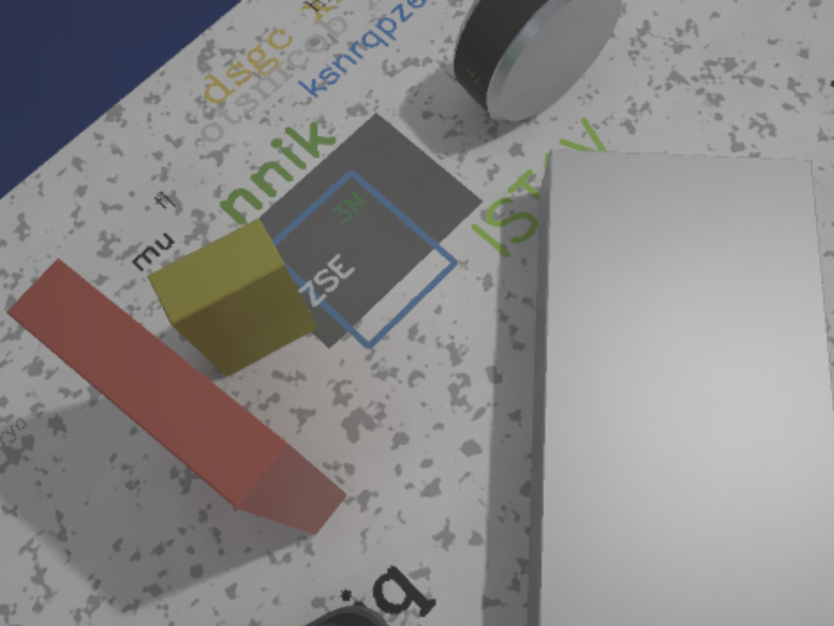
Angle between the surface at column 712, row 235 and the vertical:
90°
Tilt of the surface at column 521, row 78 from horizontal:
90°
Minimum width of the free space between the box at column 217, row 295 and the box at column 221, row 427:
0.8 cm
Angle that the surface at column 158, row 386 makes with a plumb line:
90°
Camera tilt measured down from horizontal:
70°
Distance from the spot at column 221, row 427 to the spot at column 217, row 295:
9.1 cm
